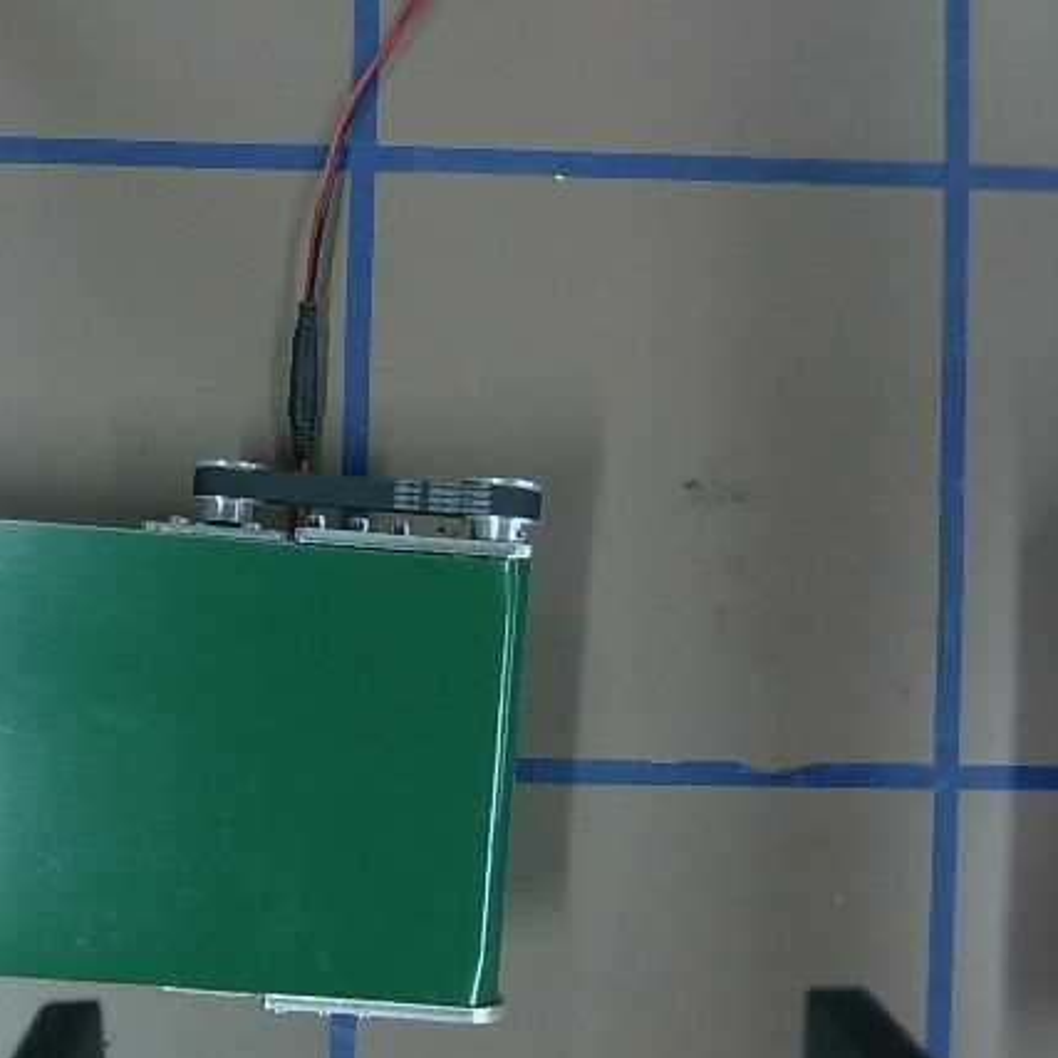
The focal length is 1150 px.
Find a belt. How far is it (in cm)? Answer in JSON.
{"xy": [33, 754], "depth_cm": 38.3}
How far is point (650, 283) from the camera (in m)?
0.453
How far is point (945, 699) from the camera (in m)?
0.459
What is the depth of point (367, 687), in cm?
38.4
